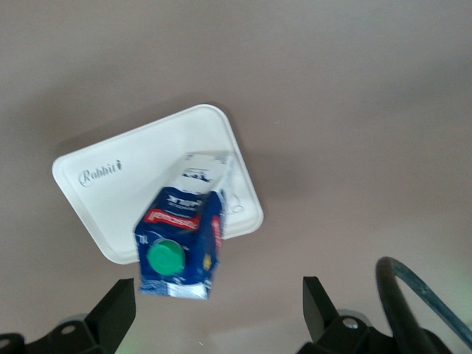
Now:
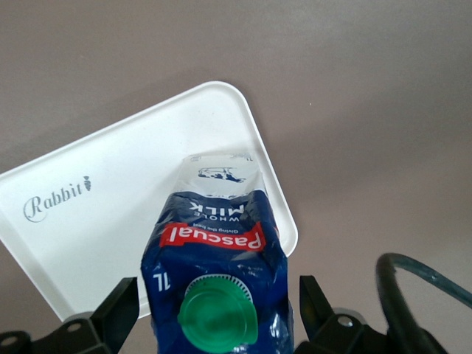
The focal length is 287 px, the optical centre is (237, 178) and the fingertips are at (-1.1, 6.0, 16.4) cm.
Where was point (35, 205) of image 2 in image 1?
[86, 176]
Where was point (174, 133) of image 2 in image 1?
[177, 137]
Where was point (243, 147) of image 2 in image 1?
[224, 150]
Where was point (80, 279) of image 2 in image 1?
[112, 225]
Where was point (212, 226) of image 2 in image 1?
[176, 212]
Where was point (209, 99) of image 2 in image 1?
[202, 116]
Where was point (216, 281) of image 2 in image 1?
[167, 243]
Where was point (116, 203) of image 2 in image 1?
[137, 179]
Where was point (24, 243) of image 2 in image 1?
[79, 199]
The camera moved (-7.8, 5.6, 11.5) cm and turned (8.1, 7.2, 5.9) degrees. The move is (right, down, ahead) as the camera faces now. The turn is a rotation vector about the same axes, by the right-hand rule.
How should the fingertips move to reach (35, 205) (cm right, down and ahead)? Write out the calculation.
In image 1: (86, 176)
Lens distortion: small
Corrected for the turn = (86, 176) rotated by (-8.1, -7.2, -5.9) degrees = (37, 237)
Disparity in y = 237 - 205 = 32 px
Pixels from centre = 237 - 178 = 59 px
Depth = (focal length * move down - pixels from centre * move ahead) / disparity = (287 * 5.6 - 59 * 11.5) / 32 = (1607.2 - 678.5) / 32 = 928.7 / 32 = 29.0 cm
Right of the camera ≈ -20.8 cm
Down from the camera ≈ 2.8 cm
Offset = (right, down, depth) - fingertips = (-20.8, 2.8, 29.0) - (-1.1, 6.0, 16.4) = (-19.7, -3.2, 12.6) cm
Is that point where the fingertips would close? no
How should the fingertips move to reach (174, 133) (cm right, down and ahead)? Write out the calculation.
In image 1: (177, 137)
Lens distortion: small
Corrected for the turn = (177, 137) rotated by (-8.1, -7.2, -5.9) degrees = (137, 186)
Disparity in y = 186 - 133 = 53 px
Pixels from centre = 186 - 178 = 8 px
Depth = (focal length * move down - pixels from centre * move ahead) / disparity = (287 * 5.6 - 8 * 11.5) / 53 = (1607.2 - 92) / 53 = 1515.2 / 53 = 28.6 cm
Right of the camera = (x - centre x) * depth / focal length = (174 - 237) * 28.6 / 287 = -6.3 cm
Down from the camera = (y - centre y) * depth / focal length = (133 - 178) * 28.6 / 287 = -4.5 cm
Offset = (right, down, depth) - fingertips = (-6.3, -4.5, 28.6) - (-1.1, 6.0, 16.4) = (-5.2, -10.5, 12.2) cm
Is that point where the fingertips would close? no
